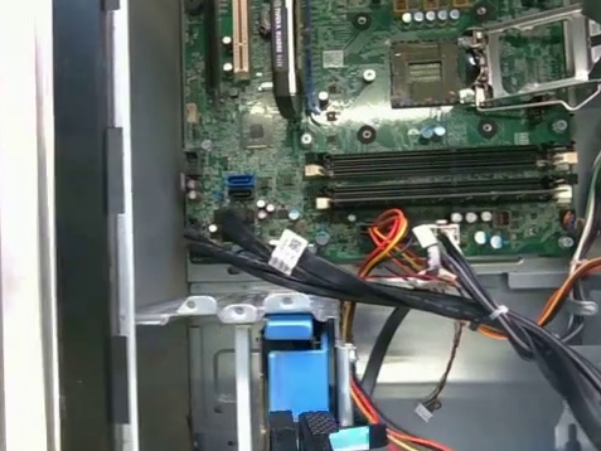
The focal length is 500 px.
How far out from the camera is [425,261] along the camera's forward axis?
0.882ft

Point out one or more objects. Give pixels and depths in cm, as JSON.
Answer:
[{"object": "disk", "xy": [292, 362], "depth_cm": 18.3}]

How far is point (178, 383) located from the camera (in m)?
0.306

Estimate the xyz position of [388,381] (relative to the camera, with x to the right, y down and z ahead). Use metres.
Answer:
(0.058, 0.104, 0.334)

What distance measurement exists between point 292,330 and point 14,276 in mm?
271

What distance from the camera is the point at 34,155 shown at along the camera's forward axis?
357 millimetres

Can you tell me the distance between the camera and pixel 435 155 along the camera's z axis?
12.51 inches

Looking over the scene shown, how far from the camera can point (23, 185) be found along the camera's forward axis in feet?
1.168

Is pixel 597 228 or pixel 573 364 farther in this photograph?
pixel 597 228

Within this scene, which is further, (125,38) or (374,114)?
(374,114)

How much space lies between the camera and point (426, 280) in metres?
0.265

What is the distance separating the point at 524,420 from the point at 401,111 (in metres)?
0.215

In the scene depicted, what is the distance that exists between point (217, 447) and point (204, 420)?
20 mm

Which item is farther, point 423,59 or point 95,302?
point 423,59

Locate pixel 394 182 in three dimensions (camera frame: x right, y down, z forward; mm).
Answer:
(59, -27, 320)

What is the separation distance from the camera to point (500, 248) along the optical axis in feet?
1.046

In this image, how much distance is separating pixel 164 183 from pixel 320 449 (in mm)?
190

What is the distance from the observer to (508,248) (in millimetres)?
319
